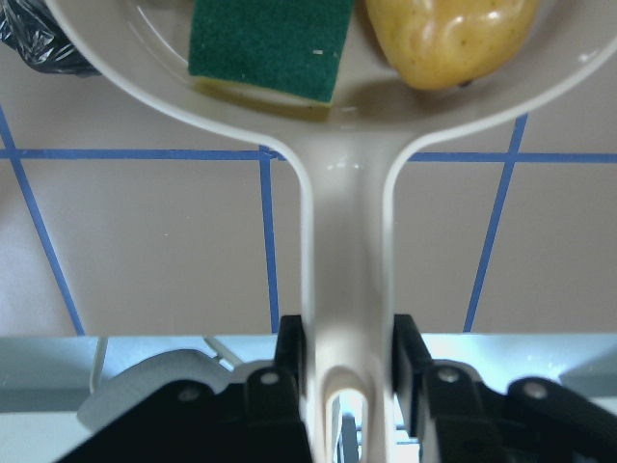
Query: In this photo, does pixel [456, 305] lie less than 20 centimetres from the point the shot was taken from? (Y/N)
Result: N
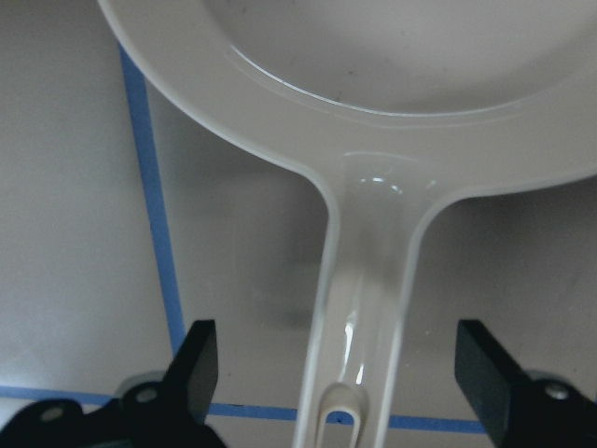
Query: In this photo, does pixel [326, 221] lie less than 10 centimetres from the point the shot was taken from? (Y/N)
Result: N
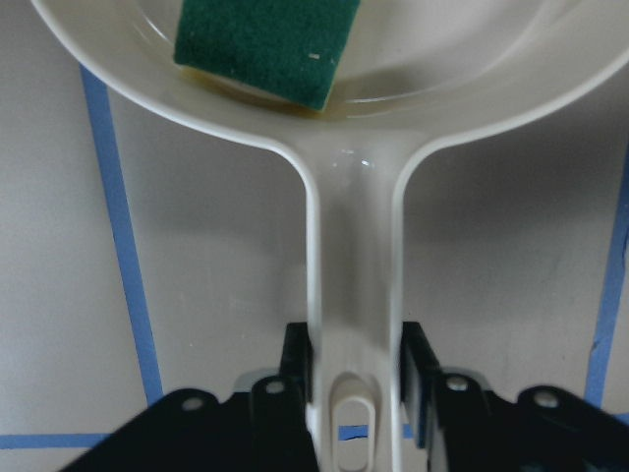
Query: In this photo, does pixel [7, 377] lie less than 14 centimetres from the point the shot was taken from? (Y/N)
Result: N
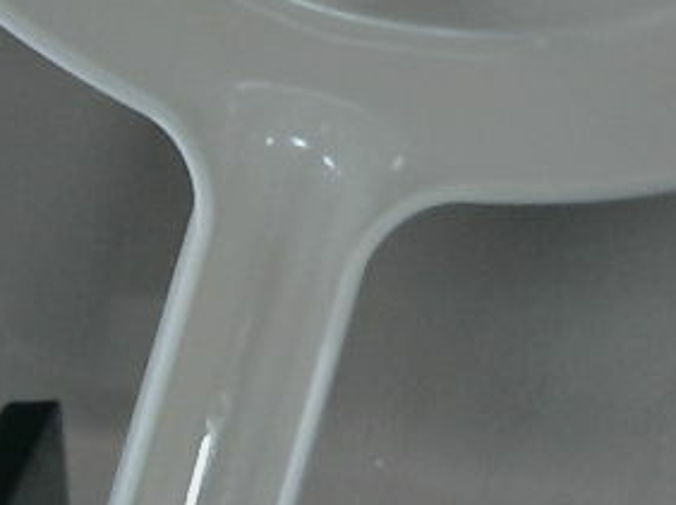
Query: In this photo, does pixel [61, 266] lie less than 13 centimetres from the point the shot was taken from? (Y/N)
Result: N
